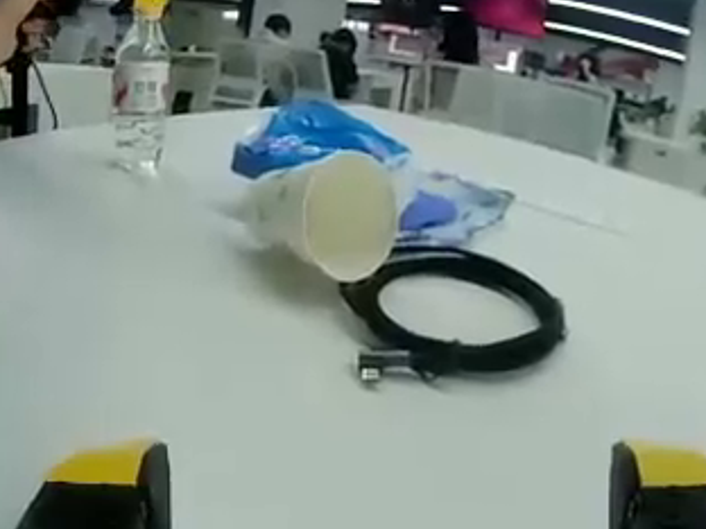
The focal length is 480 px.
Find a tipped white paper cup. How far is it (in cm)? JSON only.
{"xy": [324, 213], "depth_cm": 26.9}
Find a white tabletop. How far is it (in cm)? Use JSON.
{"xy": [179, 365], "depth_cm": 20.5}
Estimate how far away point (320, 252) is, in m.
0.27
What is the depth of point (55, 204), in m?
0.35
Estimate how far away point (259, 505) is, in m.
0.14
